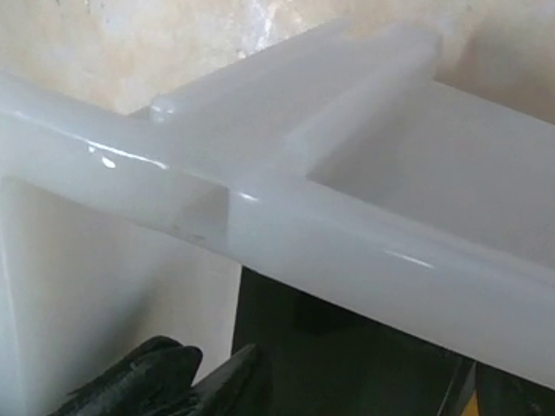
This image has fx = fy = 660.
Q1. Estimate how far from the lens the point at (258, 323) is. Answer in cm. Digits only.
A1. 14.2

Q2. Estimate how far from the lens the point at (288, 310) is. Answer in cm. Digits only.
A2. 13.7

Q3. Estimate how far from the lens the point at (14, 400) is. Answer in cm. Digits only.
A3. 9.8

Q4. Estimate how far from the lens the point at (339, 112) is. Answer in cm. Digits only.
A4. 9.6

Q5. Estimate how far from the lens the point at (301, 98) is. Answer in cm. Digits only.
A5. 9.8

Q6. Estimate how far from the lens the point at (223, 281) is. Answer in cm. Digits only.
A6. 13.5

